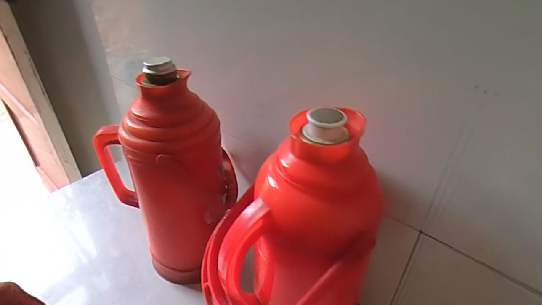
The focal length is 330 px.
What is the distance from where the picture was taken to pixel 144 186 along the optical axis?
1.648ft

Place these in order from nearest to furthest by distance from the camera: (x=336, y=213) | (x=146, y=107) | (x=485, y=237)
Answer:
(x=336, y=213), (x=485, y=237), (x=146, y=107)

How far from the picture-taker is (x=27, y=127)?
4.959 ft

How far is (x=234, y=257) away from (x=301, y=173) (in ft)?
0.429

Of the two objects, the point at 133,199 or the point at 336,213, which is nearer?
the point at 336,213

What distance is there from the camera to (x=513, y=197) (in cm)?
37.5

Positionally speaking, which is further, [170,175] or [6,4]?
[6,4]

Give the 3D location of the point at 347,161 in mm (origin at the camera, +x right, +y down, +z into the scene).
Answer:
(75, 9, 323)

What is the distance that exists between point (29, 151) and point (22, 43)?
0.897 metres

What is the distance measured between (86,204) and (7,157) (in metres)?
1.081

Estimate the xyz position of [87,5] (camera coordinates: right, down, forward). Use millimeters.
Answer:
(-447, -358, 805)

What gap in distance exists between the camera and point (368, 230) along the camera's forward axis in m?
0.345

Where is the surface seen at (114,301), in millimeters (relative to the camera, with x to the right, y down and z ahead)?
(-280, 266, 590)

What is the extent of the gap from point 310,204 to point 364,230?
6.3cm

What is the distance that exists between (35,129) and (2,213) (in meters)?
0.447

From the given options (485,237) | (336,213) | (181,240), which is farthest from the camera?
(181,240)

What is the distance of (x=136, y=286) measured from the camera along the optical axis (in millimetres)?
614

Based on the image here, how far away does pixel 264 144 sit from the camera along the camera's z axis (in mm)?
586

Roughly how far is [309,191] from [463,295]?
0.934 ft

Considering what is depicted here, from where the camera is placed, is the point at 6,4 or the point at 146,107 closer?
the point at 146,107

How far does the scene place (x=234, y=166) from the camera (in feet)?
2.108

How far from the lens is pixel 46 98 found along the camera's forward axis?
3.188 ft

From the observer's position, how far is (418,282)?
470mm
